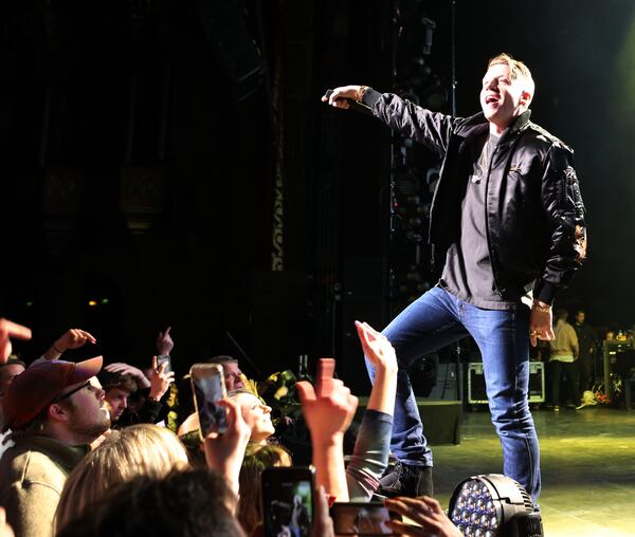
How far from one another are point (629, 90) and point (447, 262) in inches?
497

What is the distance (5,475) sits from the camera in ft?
7.79

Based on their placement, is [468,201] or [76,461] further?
[468,201]

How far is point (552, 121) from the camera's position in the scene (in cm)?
1566

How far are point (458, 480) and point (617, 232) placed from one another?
1245 centimetres

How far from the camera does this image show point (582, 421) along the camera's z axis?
10344 millimetres

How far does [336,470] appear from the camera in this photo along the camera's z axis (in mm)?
1831

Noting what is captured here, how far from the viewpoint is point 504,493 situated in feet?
8.61

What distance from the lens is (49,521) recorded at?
2268 millimetres

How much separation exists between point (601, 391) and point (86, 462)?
42.8 ft

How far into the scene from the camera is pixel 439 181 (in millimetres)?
3381

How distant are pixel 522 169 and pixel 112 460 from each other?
77.1 inches

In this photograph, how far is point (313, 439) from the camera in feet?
5.95

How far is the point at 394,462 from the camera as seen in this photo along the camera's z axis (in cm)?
339

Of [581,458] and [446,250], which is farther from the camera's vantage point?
[581,458]

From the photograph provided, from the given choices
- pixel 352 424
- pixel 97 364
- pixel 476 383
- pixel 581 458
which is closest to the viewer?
pixel 97 364

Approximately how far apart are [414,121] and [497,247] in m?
0.67

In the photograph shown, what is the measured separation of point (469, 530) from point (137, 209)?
14.8 m

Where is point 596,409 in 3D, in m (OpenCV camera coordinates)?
(4.31, 2.19, 12.47)

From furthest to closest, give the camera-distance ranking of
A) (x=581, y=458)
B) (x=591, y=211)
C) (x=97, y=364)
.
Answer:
(x=591, y=211) → (x=581, y=458) → (x=97, y=364)

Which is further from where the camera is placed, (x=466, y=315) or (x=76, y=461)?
(x=466, y=315)

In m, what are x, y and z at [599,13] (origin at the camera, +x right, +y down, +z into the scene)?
(5.05, -4.57, 14.42)

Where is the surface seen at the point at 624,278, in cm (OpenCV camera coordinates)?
(655, 21, 1717)
